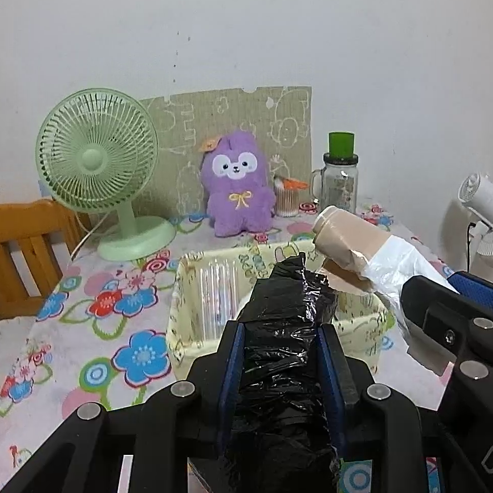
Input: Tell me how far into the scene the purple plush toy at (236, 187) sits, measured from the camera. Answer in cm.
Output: Looks like 59.4 centimeters.
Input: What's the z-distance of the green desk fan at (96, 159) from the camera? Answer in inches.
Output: 16.1 inches from the camera.
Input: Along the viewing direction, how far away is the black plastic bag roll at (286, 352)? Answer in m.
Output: Roughly 0.108 meters from the viewpoint.
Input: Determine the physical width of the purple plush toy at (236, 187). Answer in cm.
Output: It's about 13.0 centimeters across.
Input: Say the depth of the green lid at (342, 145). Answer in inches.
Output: It's about 22.8 inches away.
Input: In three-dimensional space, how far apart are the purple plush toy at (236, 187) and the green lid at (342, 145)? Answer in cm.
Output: It comes to 22.2 centimeters.
